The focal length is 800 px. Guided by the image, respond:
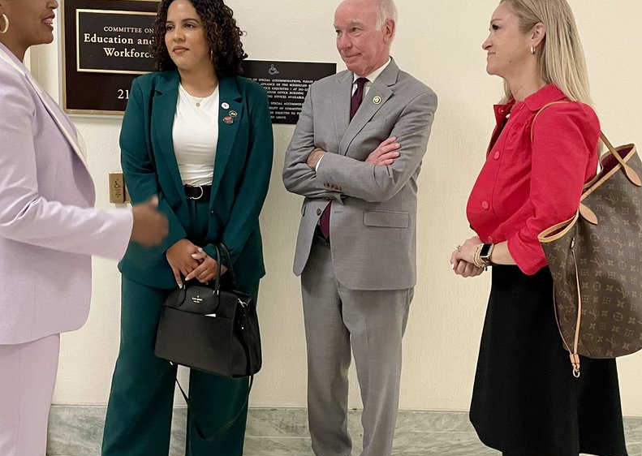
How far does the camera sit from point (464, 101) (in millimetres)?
3202

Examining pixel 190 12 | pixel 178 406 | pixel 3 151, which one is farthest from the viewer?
pixel 178 406

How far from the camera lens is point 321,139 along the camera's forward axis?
9.32ft

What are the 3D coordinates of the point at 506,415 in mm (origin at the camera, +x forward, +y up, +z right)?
(2106, -497, 489)

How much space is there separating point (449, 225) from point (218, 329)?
110 centimetres

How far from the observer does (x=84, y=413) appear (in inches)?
130

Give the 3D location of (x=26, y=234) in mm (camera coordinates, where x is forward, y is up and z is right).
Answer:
(1852, -14, -680)

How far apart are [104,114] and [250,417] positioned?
4.51ft

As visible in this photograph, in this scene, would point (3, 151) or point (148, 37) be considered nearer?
point (3, 151)

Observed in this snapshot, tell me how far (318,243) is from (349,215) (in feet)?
0.72

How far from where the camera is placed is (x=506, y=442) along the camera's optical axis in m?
2.11

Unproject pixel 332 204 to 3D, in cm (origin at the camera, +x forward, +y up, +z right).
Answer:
(281, 8, 4)

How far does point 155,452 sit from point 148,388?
0.82ft

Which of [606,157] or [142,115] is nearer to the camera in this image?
[606,157]

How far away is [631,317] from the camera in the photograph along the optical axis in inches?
77.6

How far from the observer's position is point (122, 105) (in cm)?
317

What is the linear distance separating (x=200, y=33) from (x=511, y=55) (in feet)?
3.84

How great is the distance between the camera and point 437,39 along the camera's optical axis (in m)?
3.15

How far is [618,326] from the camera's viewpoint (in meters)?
1.98

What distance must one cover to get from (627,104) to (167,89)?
71.6 inches

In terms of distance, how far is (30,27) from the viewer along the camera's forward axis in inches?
79.5

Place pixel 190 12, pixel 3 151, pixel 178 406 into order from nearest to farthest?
pixel 3 151 < pixel 190 12 < pixel 178 406

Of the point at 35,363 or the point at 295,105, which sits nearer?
the point at 35,363
